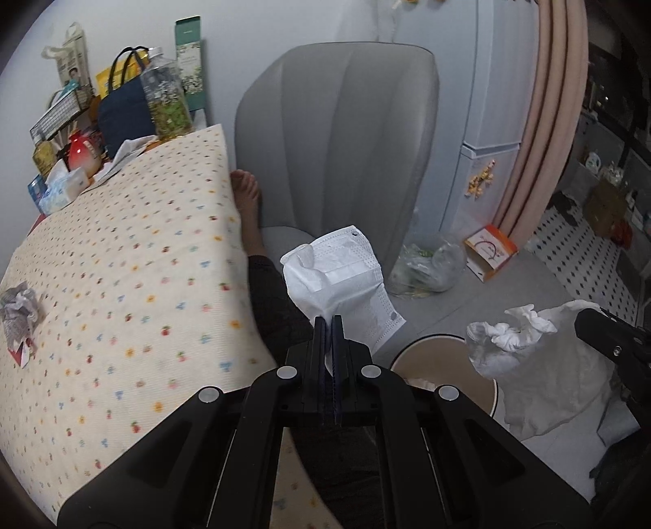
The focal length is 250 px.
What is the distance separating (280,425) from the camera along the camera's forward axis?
2.48 inches

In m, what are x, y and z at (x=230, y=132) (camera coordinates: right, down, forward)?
(-0.369, -0.500, 0.840)

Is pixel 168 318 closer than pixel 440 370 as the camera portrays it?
Yes

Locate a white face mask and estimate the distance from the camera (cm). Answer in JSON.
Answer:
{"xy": [337, 277], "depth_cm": 15.3}

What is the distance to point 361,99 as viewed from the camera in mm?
370

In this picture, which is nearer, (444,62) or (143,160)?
(143,160)

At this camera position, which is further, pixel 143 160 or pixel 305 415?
pixel 143 160

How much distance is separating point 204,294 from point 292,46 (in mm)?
975

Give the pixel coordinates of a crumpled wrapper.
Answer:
(20, 309)

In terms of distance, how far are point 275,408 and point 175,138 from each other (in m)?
0.516

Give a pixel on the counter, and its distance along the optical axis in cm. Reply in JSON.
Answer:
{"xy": [121, 277], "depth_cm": 17.7}

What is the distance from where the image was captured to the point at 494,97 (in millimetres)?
528

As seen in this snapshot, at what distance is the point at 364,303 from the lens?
0.153 metres

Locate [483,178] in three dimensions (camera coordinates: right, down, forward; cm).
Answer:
(60.4, -31.5, 78.0)

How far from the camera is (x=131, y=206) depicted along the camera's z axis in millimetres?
258

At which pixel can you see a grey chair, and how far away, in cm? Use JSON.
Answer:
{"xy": [346, 143], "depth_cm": 42.9}

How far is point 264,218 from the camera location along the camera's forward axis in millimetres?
641

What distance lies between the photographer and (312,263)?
15.9cm

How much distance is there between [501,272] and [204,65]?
156.1cm

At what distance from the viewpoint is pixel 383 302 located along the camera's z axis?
160 mm

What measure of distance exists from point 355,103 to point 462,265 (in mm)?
660
